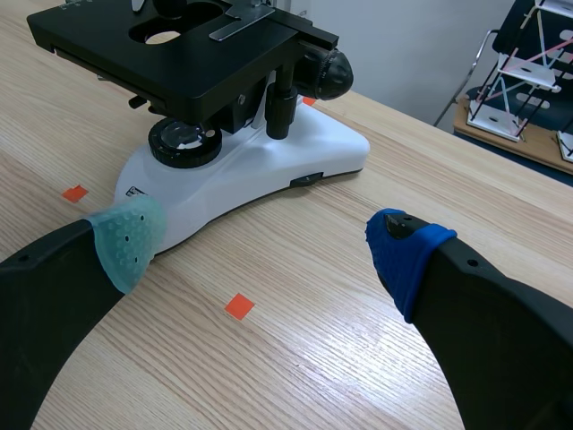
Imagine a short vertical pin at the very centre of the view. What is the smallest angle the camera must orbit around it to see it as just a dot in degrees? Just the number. 40
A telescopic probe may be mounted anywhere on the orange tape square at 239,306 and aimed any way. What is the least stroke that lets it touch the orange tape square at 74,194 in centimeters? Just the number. 19.2
